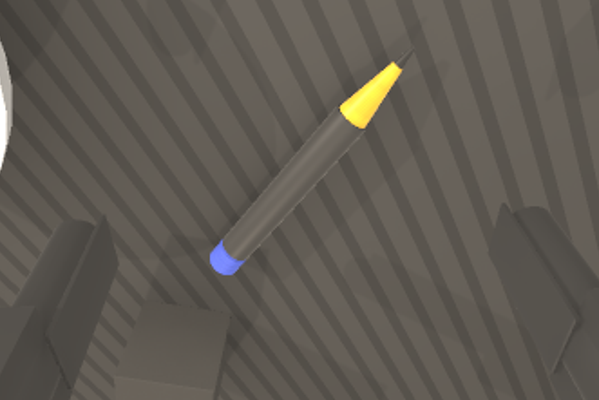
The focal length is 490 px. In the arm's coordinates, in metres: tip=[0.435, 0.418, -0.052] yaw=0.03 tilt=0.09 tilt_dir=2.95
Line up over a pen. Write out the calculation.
Pen: pixel (304, 171)
Where the gripper would land: (307, 183)
Offset right in the image ≈ 0.000 m
Offset up in the image ≈ 0.004 m
Image right, in the arm's axes = (cos(yaw), sin(yaw)) = (cos(0.03), sin(0.03)) = (1.000, 0.030)
Image up, in the arm's axes = (-sin(yaw), cos(yaw)) = (-0.030, 1.000)
Move = offset right × image right + offset up × image up = 0.000 × (1.000, 0.030) + 0.004 × (-0.030, 1.000) = (0.000, 0.004) m
Goal = tip + move = (0.435, 0.418) + (0.000, 0.004) = (0.435, 0.422) m
Distance to move = √(0.000² + 0.004²) = 0.004 m
Lined up before moving (within 0.02 m)? 0.004 < 0.02, so yes
